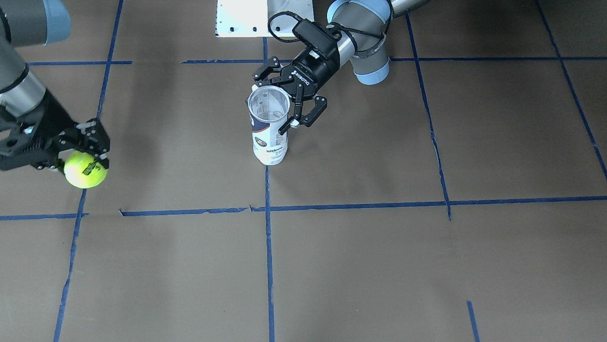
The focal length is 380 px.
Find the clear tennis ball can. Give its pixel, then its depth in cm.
(269, 106), 77.2 cm
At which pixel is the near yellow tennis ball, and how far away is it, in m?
(81, 169), 0.660 m
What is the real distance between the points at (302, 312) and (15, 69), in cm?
61.6
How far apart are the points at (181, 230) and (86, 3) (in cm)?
71.0
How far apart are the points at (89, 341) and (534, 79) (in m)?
1.196
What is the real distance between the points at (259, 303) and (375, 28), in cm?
57.9
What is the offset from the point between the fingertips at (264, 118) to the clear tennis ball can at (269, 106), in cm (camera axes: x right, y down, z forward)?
0.6, -3.0, 5.4
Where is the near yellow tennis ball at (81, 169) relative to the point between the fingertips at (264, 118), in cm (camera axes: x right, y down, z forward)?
-30.9, 9.6, -5.9
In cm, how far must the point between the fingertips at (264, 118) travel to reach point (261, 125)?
1.9
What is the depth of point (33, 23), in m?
0.588
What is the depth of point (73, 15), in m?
1.026
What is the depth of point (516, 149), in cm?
92.2
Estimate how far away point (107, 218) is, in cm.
80.8
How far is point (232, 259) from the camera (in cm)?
78.5
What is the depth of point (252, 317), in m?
0.746
